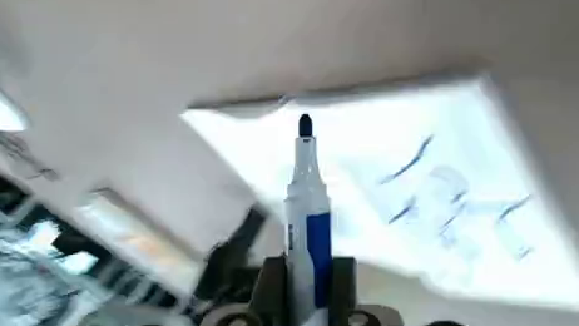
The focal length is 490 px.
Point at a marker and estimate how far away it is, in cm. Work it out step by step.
Location: (308, 255)
Endpoints: (287, 259), (331, 259)
Size in the image = 331 − 287 = 44 px
True size ≈ 1.3 cm
Depth = focal length × true size / size in the image = 490 × 1.3 / 44 = 14.5 cm
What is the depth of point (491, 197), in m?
0.29
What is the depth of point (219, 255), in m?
0.46
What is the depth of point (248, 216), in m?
0.49
